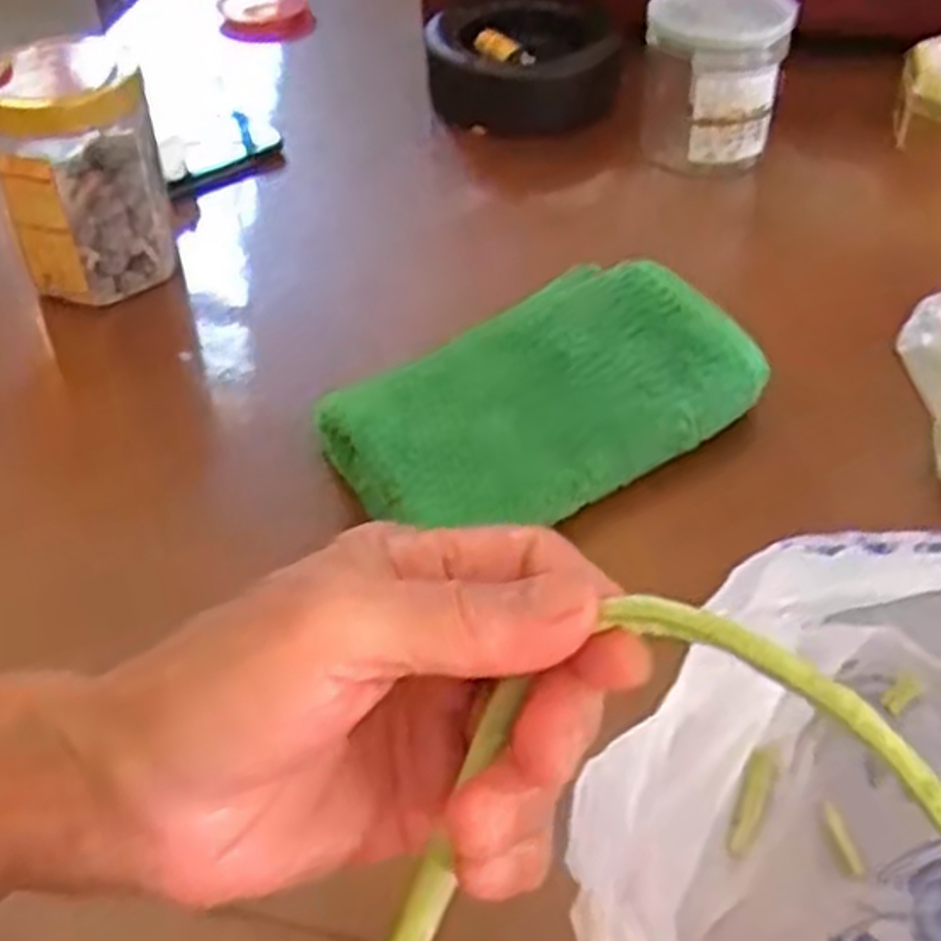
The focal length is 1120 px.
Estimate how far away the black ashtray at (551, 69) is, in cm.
80.8
